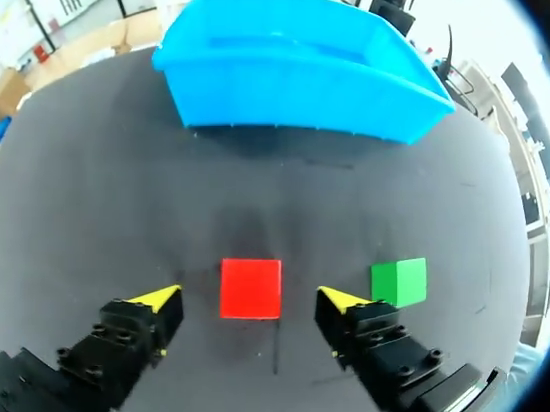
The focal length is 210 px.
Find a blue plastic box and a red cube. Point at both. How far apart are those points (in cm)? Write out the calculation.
Blue plastic box: pixel (299, 72), depth ≈ 10.2 cm
Red cube: pixel (250, 288), depth ≈ 9.7 cm
Offset in the image plane ≈ 12.2 cm
Depth offset = 10.2 − 9.7 = 0.5 cm
Distance = √(offset in the image plane² + depth offset²) = √(12.2² + 0.5²) = 12.2 cm
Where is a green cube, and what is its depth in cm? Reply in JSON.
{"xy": [400, 279], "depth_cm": 9.9}
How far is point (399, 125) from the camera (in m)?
0.136
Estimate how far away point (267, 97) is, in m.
0.126
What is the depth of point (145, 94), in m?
0.167
